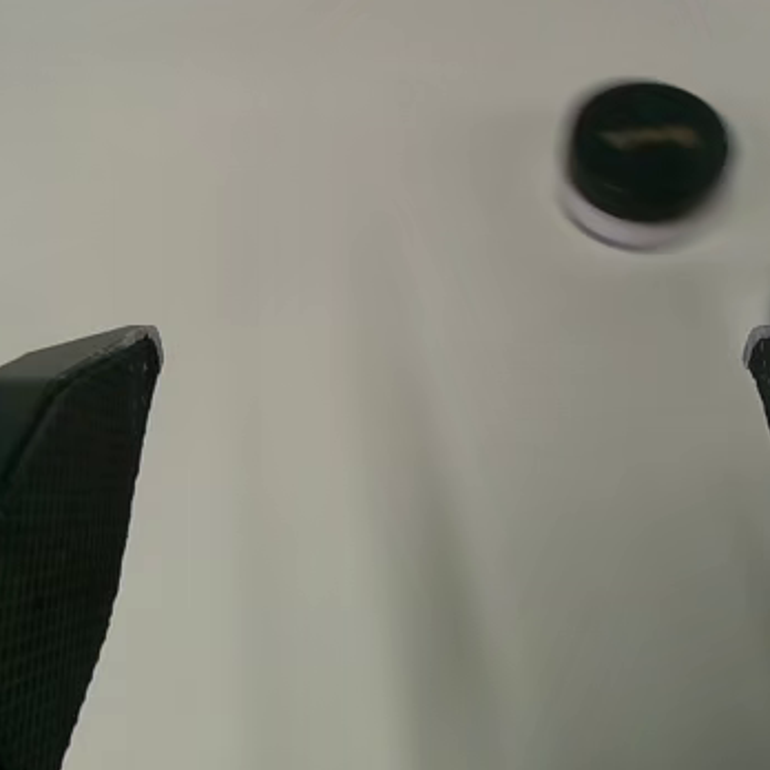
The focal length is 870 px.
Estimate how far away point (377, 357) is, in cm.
25.8
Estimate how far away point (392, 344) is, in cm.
26.1
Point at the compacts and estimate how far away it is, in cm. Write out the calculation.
Location: (644, 158)
Opposite edges: (565, 159), (726, 172)
Size in the image = sqrt((726 - 565)^2 + (172 - 159)^2) = 162 px
Actual size: about 4.8 cm
Depth = focal length * actual size / size in the image = 870 * 4.8 / 162 = 25.8 cm
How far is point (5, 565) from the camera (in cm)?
6.3
